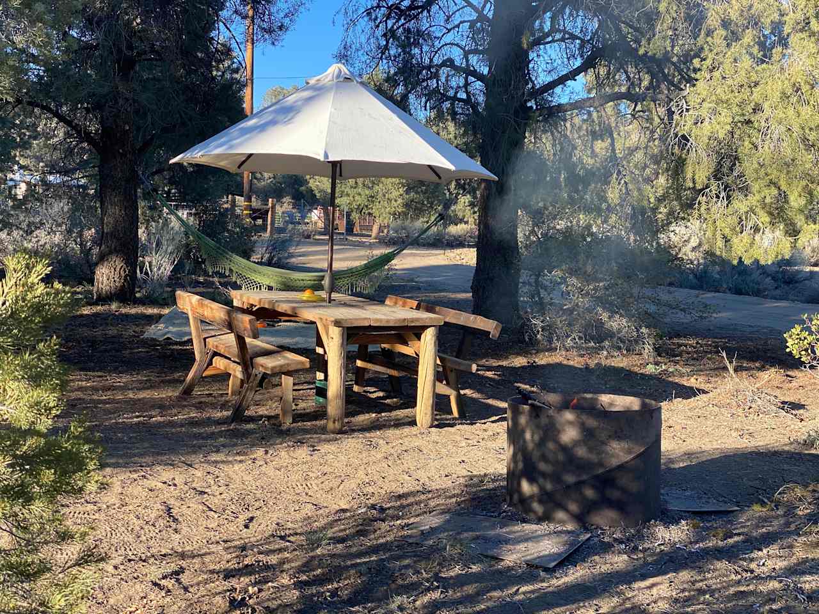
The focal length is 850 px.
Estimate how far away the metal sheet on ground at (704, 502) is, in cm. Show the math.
Edges: (662, 499), (739, 507)
Physical size ≈ 39.1 cm
Size in pixels = sqrt((739 - 662)^2 + (507 - 499)^2) = 77 px
Depth = focal length * physical size / size in pixels = 850 * 39.1 / 77 = 431.6 cm
